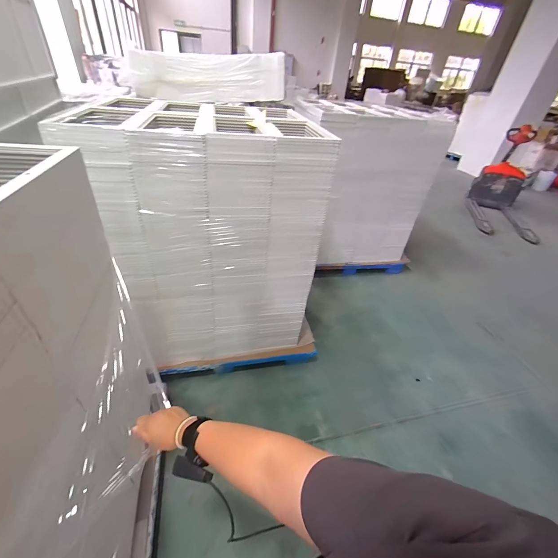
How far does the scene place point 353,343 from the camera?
2.237 m

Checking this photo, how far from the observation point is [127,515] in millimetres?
1059

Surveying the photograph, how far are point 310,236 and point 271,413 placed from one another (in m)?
1.140

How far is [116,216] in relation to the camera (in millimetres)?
1072

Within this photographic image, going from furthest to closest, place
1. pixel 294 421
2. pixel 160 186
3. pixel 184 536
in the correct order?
1. pixel 294 421
2. pixel 184 536
3. pixel 160 186

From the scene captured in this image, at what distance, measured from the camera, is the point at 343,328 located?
2.269 m

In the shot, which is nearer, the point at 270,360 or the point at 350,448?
the point at 350,448

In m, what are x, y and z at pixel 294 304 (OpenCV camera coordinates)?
(0.096, 0.155, 1.684)

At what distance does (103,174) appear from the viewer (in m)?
0.967

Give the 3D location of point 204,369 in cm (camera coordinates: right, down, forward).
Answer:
(-47.4, 56.9, 173.0)

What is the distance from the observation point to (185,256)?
50.94 inches

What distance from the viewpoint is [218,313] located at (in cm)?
158.5

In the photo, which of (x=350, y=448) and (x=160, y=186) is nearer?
(x=160, y=186)

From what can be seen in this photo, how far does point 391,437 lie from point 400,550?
5.778ft

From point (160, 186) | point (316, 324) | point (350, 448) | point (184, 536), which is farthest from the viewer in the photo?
point (316, 324)

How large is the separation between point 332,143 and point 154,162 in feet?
2.289

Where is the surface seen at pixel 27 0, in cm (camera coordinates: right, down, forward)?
(-152.4, -169.2, 159.7)

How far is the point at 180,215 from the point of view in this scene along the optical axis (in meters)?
1.155

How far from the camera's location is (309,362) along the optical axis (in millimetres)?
2004

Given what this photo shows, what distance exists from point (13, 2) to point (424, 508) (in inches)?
100.46

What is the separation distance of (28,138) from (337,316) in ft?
7.036

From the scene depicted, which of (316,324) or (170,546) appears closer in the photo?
(170,546)

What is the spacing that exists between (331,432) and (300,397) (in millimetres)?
257
